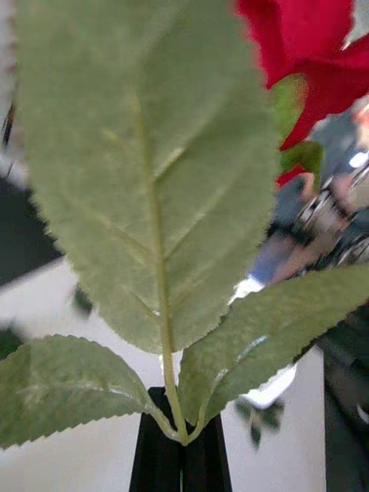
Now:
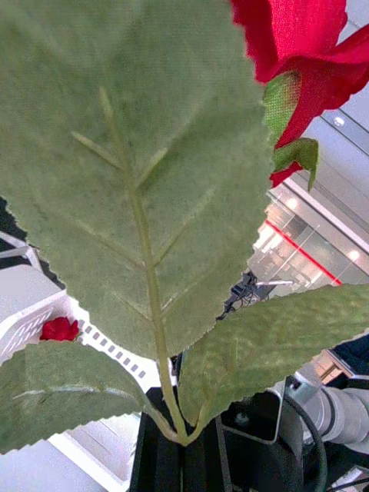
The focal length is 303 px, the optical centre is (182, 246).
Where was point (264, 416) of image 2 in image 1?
out of view
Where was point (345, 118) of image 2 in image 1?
out of view
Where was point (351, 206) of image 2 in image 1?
out of view
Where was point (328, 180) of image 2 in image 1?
out of view
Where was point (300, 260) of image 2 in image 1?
out of view
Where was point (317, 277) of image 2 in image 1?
out of view
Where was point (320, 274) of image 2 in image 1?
out of view
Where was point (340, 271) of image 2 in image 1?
out of view
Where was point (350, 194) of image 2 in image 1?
out of view
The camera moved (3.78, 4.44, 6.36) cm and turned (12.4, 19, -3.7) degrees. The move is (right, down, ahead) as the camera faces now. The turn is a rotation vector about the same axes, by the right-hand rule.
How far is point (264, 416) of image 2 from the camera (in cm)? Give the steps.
Match in image 1: out of view, so can't triangulate
Depth ≈ 18.2 cm
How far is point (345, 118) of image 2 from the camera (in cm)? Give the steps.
Match in image 1: out of view, so can't triangulate
Depth ≈ 295.9 cm
